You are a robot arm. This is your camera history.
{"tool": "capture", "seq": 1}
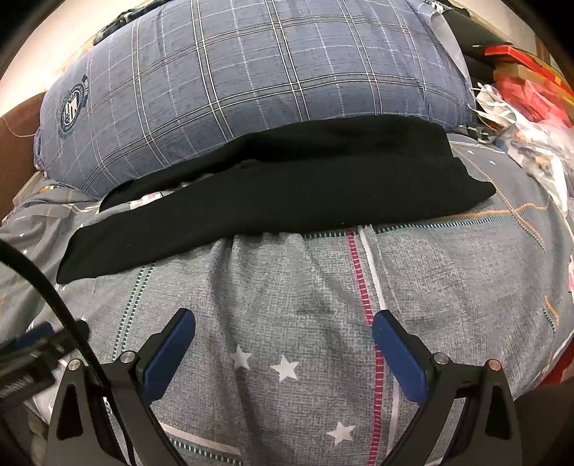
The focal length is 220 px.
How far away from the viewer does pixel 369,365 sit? 0.108 m
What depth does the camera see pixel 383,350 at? 0.095 m
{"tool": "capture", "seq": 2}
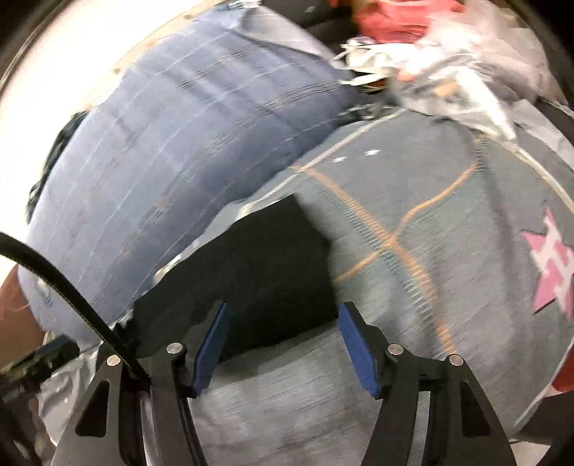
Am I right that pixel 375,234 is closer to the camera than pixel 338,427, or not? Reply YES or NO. NO
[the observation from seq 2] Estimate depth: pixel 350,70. 0.353 m
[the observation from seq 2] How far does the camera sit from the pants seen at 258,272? 0.172 m
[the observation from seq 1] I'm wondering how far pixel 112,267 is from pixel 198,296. 0.130 m
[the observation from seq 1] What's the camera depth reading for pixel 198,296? 0.151 m
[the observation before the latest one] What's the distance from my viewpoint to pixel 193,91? 0.327 m
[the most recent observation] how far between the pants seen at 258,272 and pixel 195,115 0.362 m
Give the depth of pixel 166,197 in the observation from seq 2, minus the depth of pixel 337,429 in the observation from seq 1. 0.303 m
